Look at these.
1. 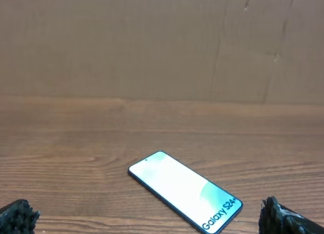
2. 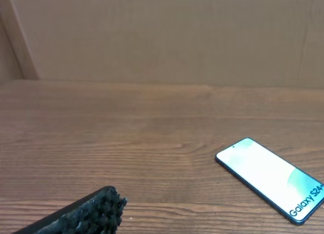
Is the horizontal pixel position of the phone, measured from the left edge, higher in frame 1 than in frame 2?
No.

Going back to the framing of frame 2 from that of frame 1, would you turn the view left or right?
Left.

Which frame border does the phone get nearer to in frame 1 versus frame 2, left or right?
Left.

